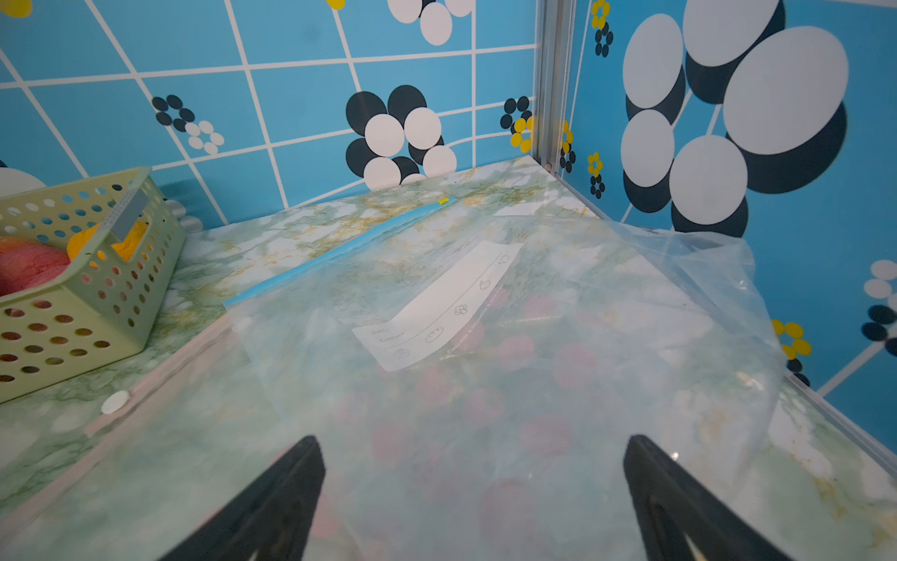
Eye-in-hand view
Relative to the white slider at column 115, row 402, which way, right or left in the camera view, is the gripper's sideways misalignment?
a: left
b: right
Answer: b: right
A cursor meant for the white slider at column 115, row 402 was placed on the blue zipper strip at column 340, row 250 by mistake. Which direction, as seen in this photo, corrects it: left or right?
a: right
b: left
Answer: b: left
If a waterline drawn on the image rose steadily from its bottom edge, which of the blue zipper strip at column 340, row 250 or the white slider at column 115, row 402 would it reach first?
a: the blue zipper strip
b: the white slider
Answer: b: the white slider
